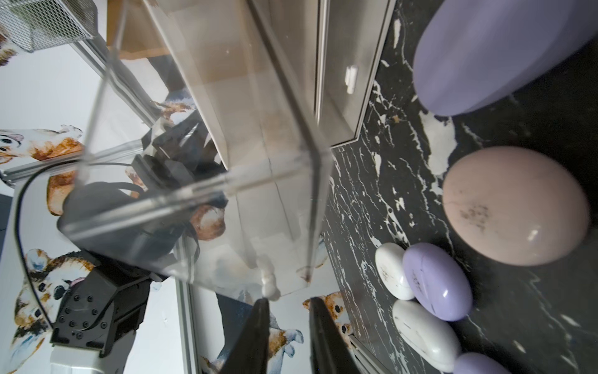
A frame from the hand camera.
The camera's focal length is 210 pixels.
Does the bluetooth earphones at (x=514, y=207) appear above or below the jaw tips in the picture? above
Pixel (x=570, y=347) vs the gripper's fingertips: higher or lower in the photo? lower
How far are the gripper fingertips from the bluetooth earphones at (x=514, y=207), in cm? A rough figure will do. about 10 centimetres
